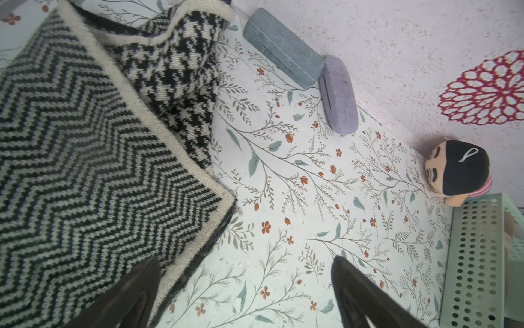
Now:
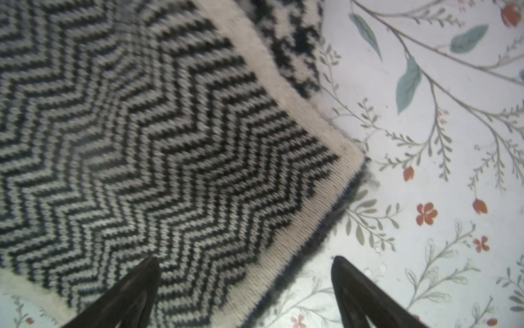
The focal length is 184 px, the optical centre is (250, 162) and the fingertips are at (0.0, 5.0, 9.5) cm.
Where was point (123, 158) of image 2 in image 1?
[87, 201]
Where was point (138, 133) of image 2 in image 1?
[101, 185]
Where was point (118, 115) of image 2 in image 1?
[87, 175]
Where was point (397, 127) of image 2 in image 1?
[250, 183]
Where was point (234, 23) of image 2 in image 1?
[167, 137]
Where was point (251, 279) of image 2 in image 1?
[169, 273]
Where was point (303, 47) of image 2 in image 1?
[202, 144]
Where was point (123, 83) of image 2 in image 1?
[93, 156]
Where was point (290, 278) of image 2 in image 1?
[194, 268]
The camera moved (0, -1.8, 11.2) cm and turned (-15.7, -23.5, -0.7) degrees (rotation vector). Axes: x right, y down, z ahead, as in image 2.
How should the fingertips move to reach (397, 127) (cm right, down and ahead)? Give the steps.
In image 1: (250, 183)
Lens distortion: small
Without the rotation = (250, 183) rotated by (15.7, 23.5, 0.7) degrees = (331, 132)
Shift in x = 331 - 397 = -66 px
Pixels from centre = 331 - 250 = 81 px
Depth = (focal length * move right - pixels from centre * move ahead) / shift = (184 * 0 - 81 * 11.2) / (-66) = (0 - 907.2) / (-66) = -907.2 / (-66) = 13.7 cm
Right of the camera: about 11.0 cm
Down from the camera: about -2.4 cm
From the fingertips = (right, down, depth) - fingertips = (11.0, -2.4, 13.7) - (0.0, 5.0, 9.5) = (11.0, -7.4, 4.2) cm
Between the fingers? no
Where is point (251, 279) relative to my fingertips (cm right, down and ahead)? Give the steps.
In image 1: (169, 273)
Lens distortion: small
Without the rotation = (169, 273) rotated by (15.7, 23.5, 0.7) degrees = (253, 206)
Shift in y = 206 - 279 = -73 px
Pixels from centre = 206 - 162 = 44 px
Depth = (focal length * move down - pixels from centre * move ahead) / shift = (184 * (-1.8) - 44 * 11.2) / (-73) = (-331.2 - 492.8) / (-73) = -824 / (-73) = 11.3 cm
Right of the camera: about 0.1 cm
Down from the camera: about 6.7 cm
From the fingertips = (right, down, depth) - fingertips = (0.1, 6.7, 11.3) - (0.0, 5.0, 9.5) = (0.1, 1.7, 1.8) cm
Between the fingers? no
